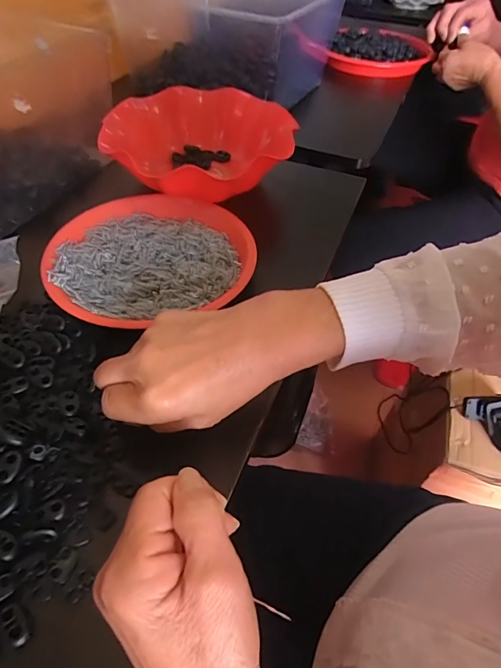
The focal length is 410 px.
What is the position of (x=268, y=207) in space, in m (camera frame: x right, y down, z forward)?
(0.023, -0.170, 0.550)

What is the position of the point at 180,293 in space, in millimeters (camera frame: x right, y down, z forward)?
(-63, -36, 371)

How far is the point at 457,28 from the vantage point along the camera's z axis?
0.774 metres

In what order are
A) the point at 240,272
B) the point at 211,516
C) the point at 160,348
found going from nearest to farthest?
the point at 211,516, the point at 160,348, the point at 240,272

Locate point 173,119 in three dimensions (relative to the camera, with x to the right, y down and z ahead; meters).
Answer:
(-0.101, -0.280, 0.537)

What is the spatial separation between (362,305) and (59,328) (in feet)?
0.803

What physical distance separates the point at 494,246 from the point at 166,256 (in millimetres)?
277

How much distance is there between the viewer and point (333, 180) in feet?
1.813

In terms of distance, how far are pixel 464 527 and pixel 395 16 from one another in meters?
1.414

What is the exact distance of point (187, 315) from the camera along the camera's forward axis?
0.905 ft

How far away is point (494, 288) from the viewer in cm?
26.0

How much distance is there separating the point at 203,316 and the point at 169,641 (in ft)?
0.565

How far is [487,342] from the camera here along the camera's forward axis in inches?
10.93

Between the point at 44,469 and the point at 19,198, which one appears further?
the point at 19,198

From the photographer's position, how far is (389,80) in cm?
83.1

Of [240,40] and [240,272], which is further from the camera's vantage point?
[240,40]

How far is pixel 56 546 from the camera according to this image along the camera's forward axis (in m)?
0.245

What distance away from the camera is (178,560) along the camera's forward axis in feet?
0.612

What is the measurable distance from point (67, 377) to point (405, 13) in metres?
1.456

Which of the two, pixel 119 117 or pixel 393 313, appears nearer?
pixel 393 313

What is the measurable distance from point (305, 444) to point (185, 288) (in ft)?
2.584

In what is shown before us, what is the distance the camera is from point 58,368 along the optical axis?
0.327 metres

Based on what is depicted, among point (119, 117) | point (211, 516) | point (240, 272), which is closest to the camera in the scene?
point (211, 516)
